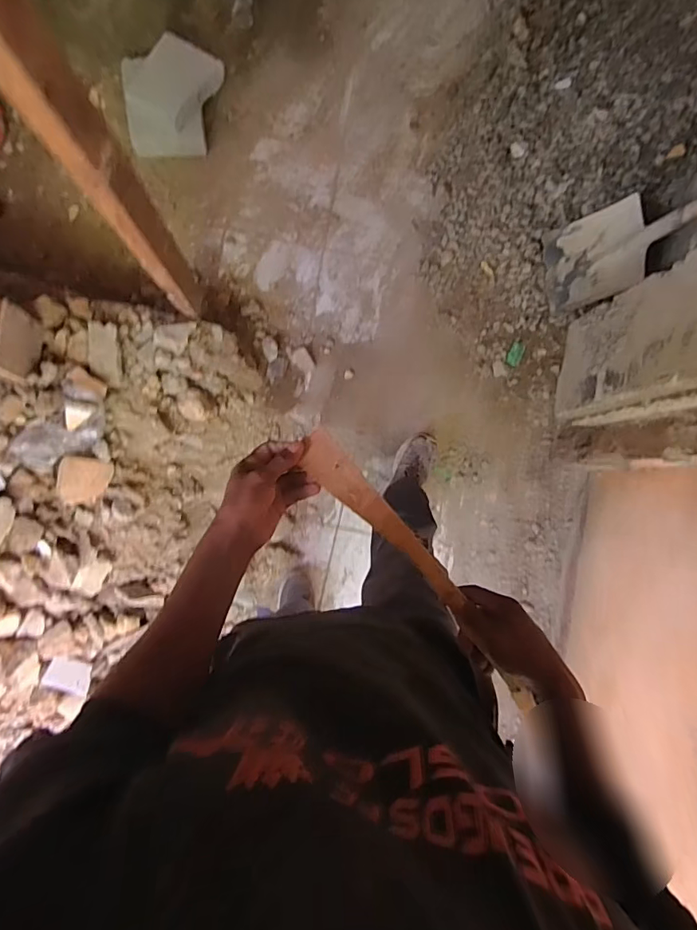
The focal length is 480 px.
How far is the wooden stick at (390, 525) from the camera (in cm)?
57.4
